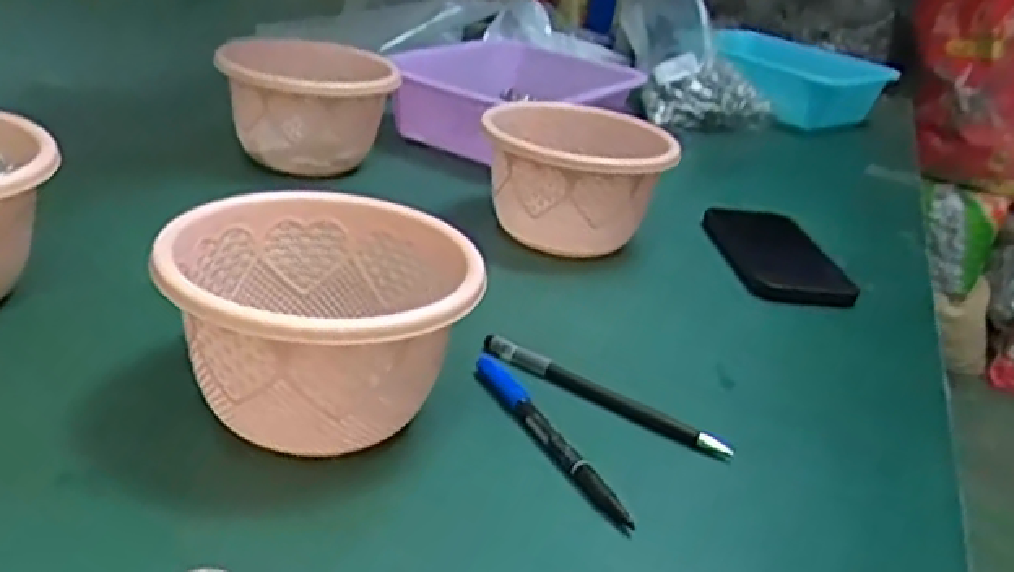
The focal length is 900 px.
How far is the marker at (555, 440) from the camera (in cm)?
46.1
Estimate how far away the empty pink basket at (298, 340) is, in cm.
44.2
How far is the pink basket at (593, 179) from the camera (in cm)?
70.7
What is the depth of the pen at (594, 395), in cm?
50.4
